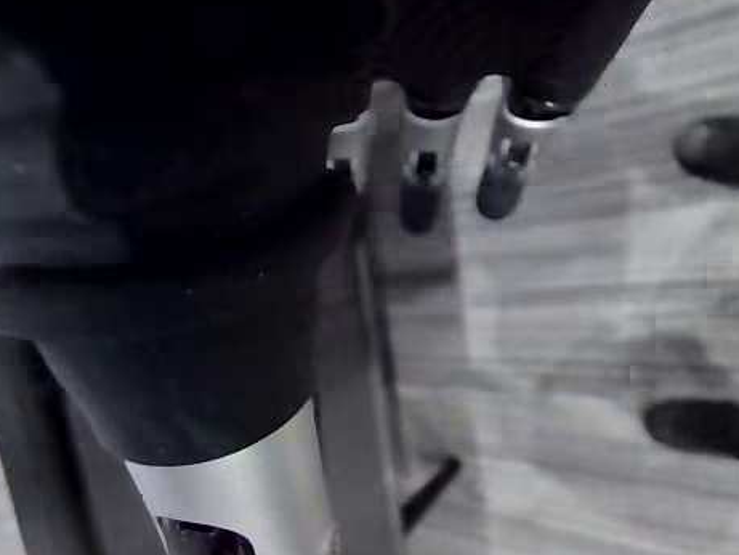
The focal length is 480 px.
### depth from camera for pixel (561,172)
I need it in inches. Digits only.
23

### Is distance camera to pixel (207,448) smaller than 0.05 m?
no

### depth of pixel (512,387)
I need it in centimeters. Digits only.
68

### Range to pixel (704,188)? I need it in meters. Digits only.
0.50

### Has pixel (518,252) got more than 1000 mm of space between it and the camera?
no

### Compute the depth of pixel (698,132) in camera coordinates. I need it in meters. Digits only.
0.49

